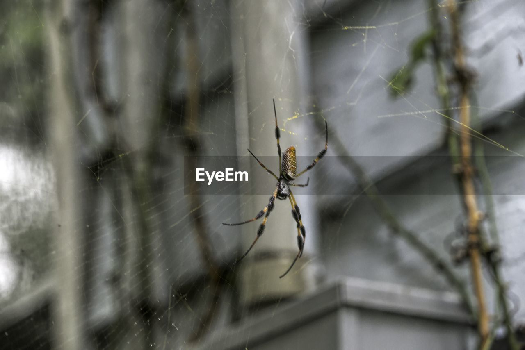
> If you measured the spider at x=284, y=192 with a tape, what would you get along its longest side? Roughly is fine.
Approx. 10cm
